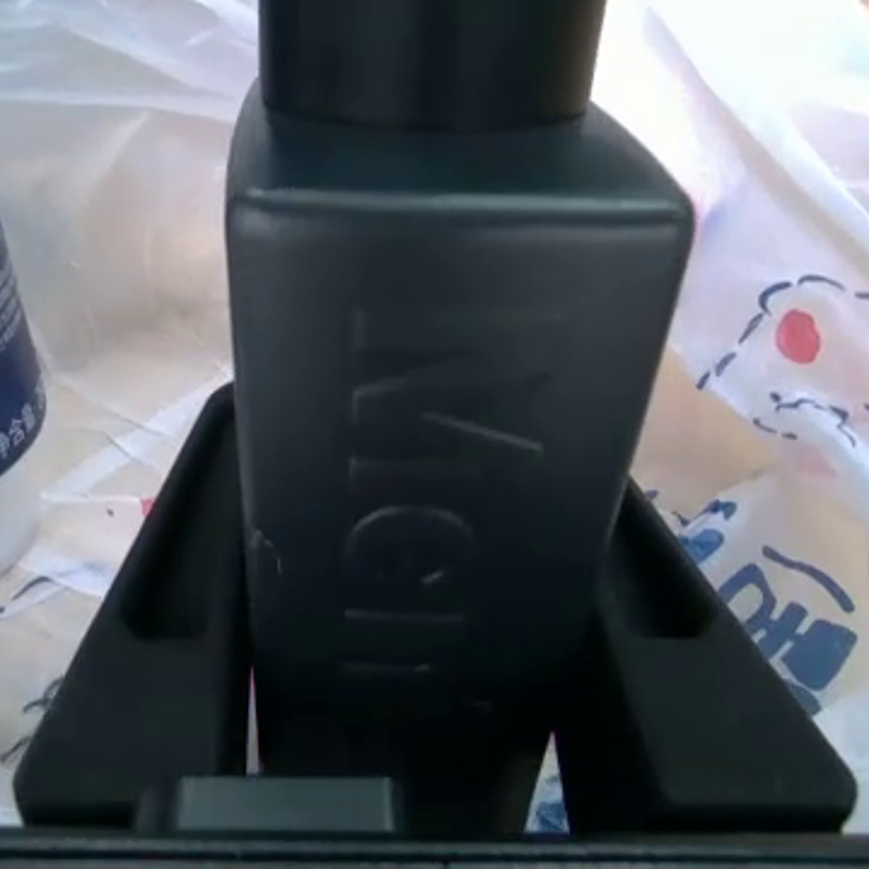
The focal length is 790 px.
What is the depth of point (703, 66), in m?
0.17
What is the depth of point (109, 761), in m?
0.07
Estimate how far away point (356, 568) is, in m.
0.07
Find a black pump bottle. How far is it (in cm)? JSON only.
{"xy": [459, 220], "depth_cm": 5.5}
